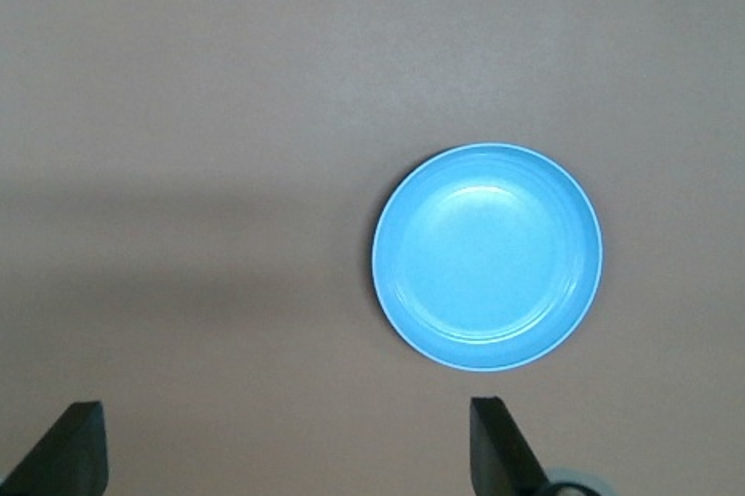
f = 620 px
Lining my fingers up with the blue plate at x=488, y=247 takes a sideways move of 6 inches right.
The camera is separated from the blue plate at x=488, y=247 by 21 inches.
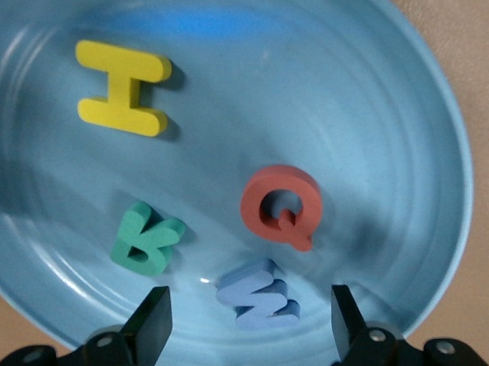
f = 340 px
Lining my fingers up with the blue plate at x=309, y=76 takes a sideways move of 1 inch right.
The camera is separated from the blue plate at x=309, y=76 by 5 inches.
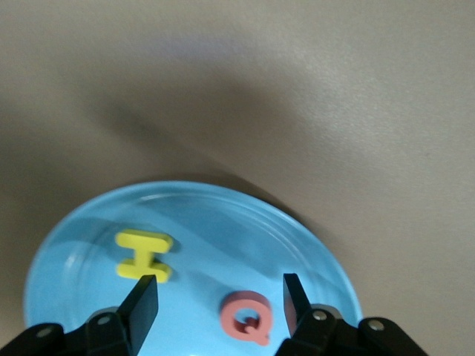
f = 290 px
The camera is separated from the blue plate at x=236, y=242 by 7 inches.
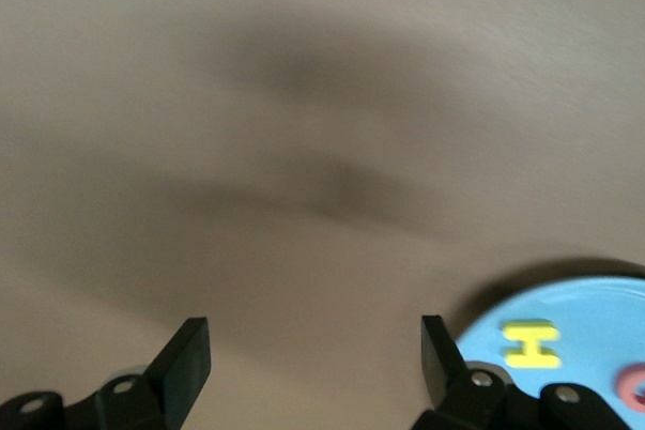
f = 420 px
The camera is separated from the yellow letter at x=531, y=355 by 10 inches.
